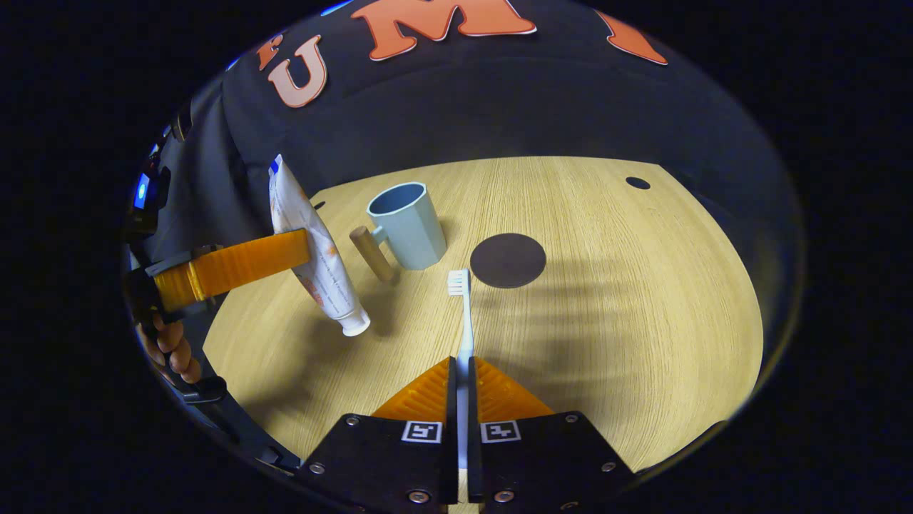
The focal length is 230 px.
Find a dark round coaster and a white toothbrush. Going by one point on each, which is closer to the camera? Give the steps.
Dark round coaster: pixel (508, 255), depth ≈ 26.0 cm
White toothbrush: pixel (458, 277), depth ≈ 16.3 cm
Depths: 16.3 < 26.0
Closer to the camera: white toothbrush
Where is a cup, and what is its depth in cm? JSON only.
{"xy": [416, 245], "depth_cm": 25.3}
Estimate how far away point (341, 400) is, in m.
0.171
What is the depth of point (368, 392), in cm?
17.6
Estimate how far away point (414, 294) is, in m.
0.253
